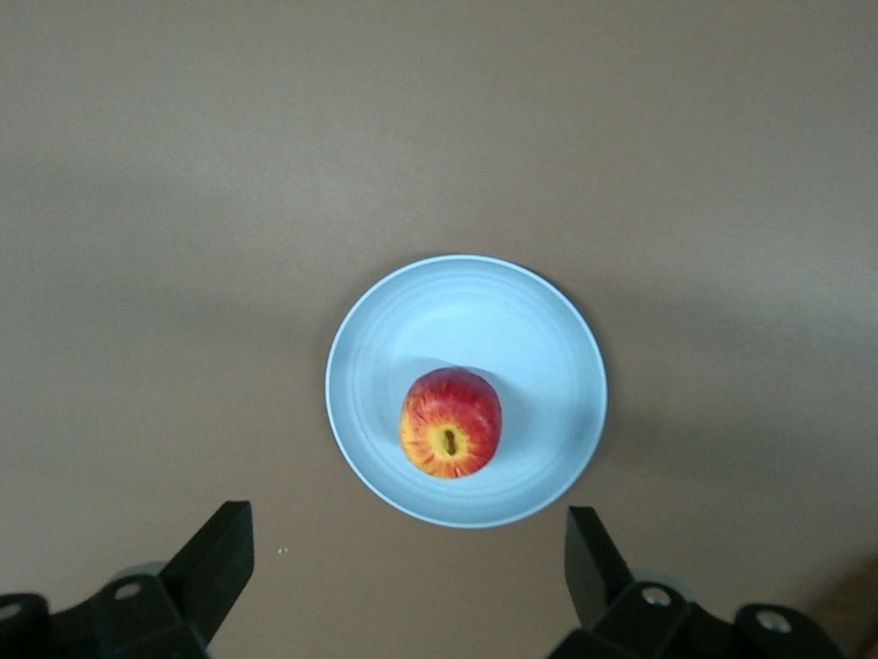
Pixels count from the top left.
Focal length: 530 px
Could you tell me the width of the blue plate?
Around 7.8 inches
Could you tell me the width of the apple?
Around 2.5 inches
What is the distance between the camera and the blue plate?
Around 15.1 inches
